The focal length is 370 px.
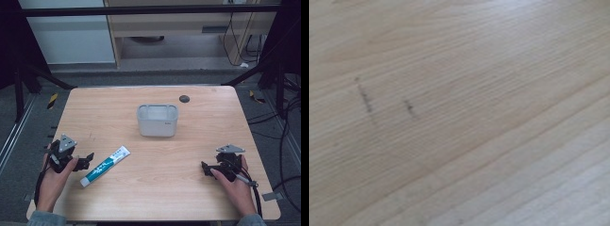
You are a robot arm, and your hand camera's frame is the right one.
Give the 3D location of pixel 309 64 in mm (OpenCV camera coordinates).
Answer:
(-96, -31, 227)

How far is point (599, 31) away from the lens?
227 millimetres

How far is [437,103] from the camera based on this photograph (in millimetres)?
202

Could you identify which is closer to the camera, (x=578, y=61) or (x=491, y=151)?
(x=491, y=151)

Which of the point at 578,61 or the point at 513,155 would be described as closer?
the point at 513,155

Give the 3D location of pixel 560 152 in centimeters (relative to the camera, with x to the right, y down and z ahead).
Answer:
(4.8, 1.9, 18.0)

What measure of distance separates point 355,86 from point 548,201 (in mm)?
126

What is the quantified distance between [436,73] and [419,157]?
5.7cm

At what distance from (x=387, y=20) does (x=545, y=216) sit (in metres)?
0.162

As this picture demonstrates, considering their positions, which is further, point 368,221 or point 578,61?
point 578,61

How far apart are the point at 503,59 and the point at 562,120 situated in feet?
0.170

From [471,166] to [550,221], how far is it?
44mm

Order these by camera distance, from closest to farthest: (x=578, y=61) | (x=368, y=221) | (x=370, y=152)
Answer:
(x=368, y=221), (x=370, y=152), (x=578, y=61)

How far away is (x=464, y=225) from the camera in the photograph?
0.161 m

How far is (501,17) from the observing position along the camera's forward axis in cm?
24.0

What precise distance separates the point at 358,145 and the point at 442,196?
5.4cm

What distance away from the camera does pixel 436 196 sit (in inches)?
6.70

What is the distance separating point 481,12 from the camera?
24.4 cm

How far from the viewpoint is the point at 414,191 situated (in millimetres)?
172

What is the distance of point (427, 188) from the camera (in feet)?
0.568

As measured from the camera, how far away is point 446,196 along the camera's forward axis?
0.557ft

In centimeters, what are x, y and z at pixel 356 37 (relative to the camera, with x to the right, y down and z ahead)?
(-6.8, -4.9, 23.9)

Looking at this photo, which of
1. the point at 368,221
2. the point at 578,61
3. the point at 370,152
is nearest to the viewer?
the point at 368,221
